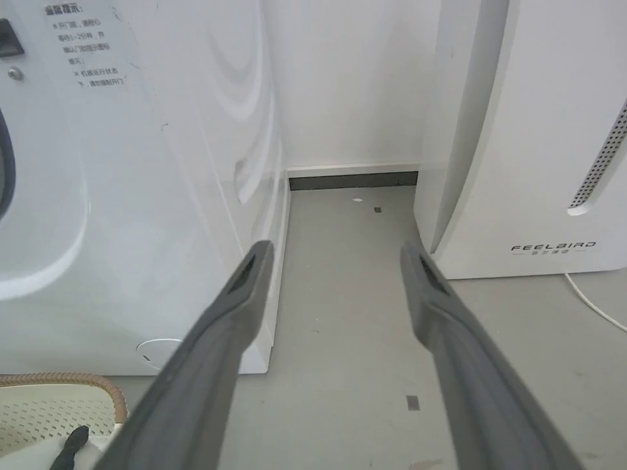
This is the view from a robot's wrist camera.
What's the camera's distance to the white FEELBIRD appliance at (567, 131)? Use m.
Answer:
It's about 0.374 m away.
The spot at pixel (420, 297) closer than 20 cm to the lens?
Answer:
Yes.
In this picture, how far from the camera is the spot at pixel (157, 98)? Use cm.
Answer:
Depth: 21.4 cm.
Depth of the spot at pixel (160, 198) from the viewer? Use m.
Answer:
0.268 m, roughly.
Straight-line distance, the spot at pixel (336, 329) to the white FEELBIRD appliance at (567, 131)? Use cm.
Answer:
I'd say 45.0 cm.
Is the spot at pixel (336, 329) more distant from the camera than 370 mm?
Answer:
Yes.
